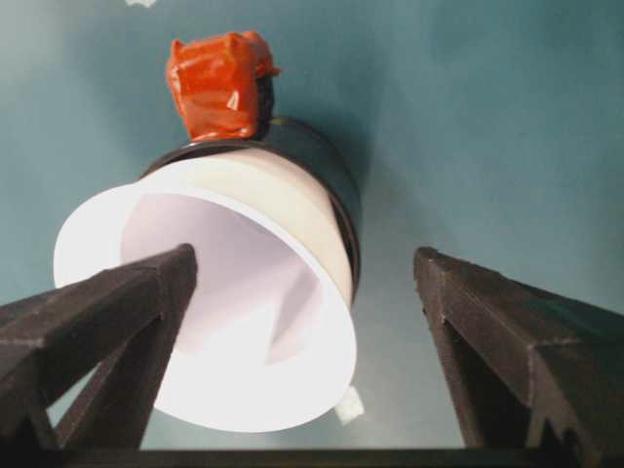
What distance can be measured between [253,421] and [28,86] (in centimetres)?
15.2

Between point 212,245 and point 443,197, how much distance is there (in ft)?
0.288

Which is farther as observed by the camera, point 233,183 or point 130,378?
point 233,183

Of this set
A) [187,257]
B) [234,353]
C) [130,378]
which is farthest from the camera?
[234,353]

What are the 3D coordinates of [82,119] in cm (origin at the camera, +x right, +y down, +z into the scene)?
(-9.1, -5.4, 22.9)

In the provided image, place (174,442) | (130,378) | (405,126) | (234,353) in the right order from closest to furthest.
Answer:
1. (130,378)
2. (234,353)
3. (405,126)
4. (174,442)

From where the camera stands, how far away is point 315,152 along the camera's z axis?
0.195 meters

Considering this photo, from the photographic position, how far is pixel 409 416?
0.266m

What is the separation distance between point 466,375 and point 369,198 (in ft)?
0.466

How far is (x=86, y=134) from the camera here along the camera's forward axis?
231 millimetres

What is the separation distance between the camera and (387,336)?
0.253 meters

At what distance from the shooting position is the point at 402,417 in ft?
0.876

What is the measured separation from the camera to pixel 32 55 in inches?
8.72

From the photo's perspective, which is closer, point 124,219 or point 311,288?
point 124,219

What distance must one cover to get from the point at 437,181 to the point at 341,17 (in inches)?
2.69

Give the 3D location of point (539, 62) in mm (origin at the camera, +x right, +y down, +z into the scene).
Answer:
(75, -70, 211)

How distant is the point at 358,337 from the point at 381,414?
0.039 m

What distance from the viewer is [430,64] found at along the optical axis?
21.4 cm

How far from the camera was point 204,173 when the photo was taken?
147 millimetres

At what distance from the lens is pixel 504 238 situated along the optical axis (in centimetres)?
23.5

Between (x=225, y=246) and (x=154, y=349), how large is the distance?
115 millimetres

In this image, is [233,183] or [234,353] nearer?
[233,183]

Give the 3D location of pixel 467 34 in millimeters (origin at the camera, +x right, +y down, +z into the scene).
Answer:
(49, -79, 209)
